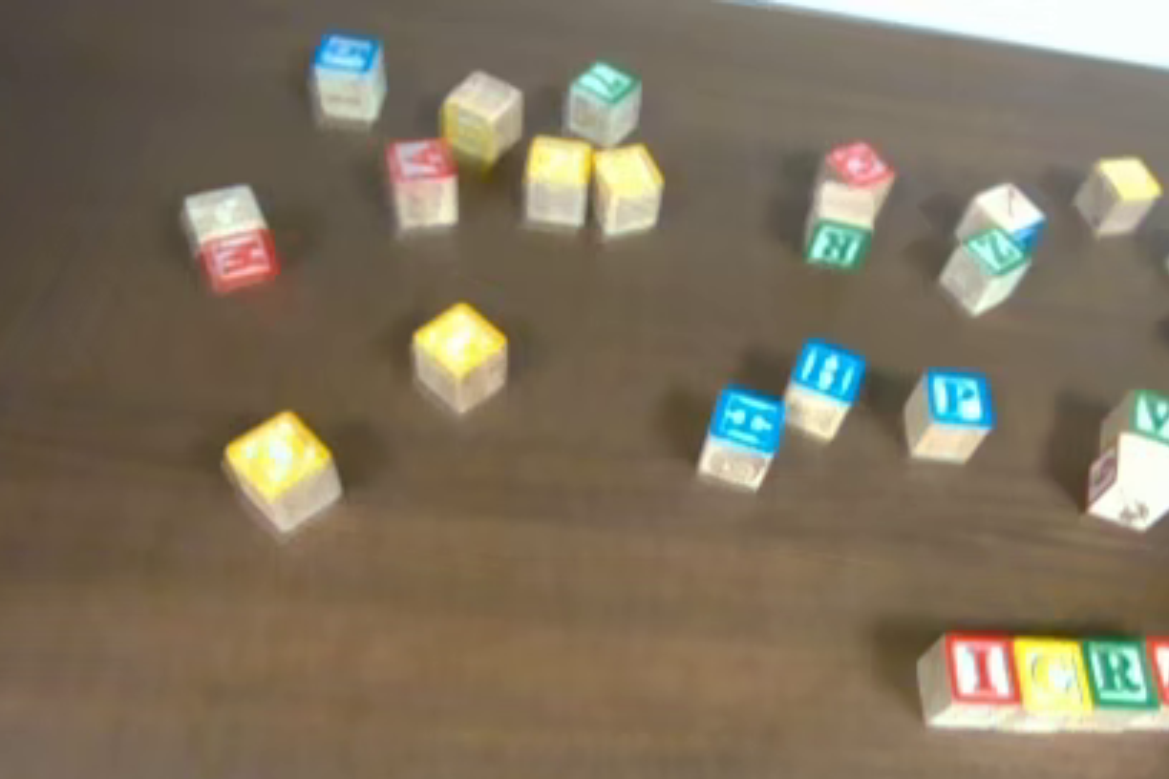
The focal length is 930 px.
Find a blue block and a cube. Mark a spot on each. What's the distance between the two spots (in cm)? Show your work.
Blue block: at (832, 370), depth ≈ 43.9 cm
Cube: at (462, 347), depth ≈ 41.2 cm
Offset in the image plane ≈ 16.8 cm
Depth offset = 43.9 - 41.2 = 2.7 cm
Straight-line distance = sqrt(offset in the image plane^2 + depth offset^2) = sqrt(16.8^2 + 2.7^2) = 17.0 cm
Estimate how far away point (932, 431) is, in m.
0.44
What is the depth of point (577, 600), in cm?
39.5
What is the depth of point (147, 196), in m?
0.47
